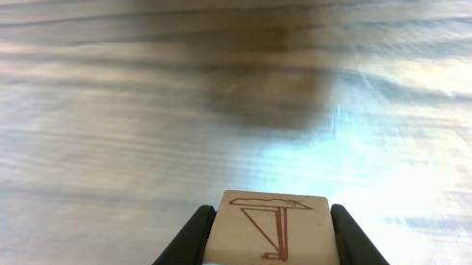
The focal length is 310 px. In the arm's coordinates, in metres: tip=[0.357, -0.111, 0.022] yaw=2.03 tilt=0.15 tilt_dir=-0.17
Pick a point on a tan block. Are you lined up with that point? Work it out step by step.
Tan block: pixel (271, 246)
Spot straight below the gripper: (267, 161)
Offset right in the image ≈ 0.005 m
Offset up in the image ≈ 0.014 m, after correcting for the viewing angle (in raw pixels, the point is below the landing spot)
Image right, in the arm's axes = (cos(yaw), sin(yaw)) = (cos(2.03), sin(2.03)) = (-0.443, 0.896)
Image up, in the arm's axes = (-sin(yaw), cos(yaw)) = (-0.896, -0.443)
Move = offset right × image right + offset up × image up = 0.005 × (-0.443, 0.896) + 0.014 × (-0.896, -0.443) = (-0.015, -0.002) m
New position = tip + move = (0.357, -0.111) + (-0.015, -0.002) = (0.342, -0.113) m
Distance to move = √((-0.015)² + (-0.002)²) = 0.015 m
Lined up (within 0.02 m)? 0.015 < 0.02, so yes
